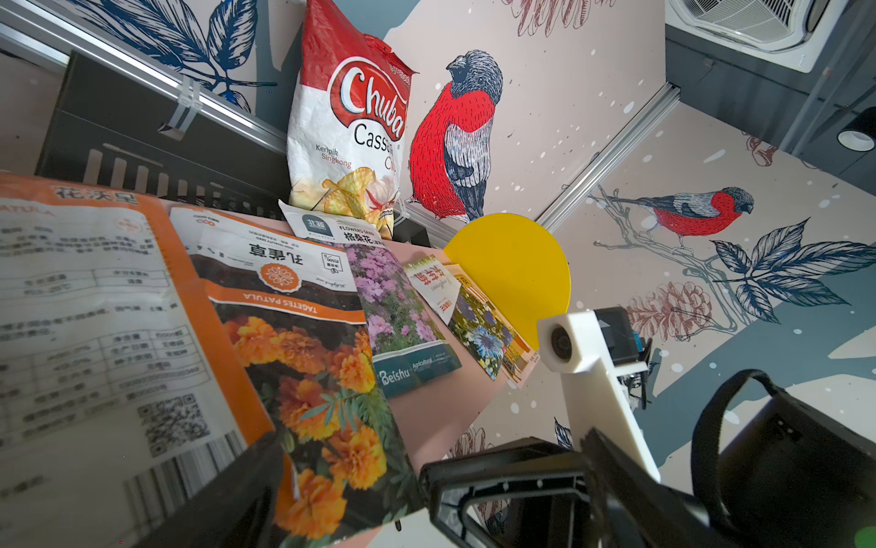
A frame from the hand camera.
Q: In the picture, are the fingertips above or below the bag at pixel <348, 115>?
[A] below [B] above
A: A
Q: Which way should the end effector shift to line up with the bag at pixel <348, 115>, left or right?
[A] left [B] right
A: A
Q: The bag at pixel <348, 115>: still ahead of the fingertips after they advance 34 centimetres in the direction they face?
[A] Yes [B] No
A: B
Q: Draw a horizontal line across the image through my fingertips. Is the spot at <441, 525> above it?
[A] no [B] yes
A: A
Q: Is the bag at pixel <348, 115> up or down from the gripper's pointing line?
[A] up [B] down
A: A
